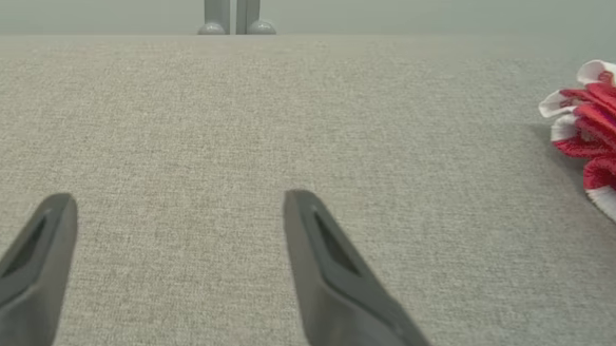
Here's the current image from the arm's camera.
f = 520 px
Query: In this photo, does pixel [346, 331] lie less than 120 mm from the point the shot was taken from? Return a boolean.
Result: true
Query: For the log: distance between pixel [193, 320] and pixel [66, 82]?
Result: roughly 211 mm
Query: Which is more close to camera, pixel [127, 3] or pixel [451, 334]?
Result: pixel [451, 334]
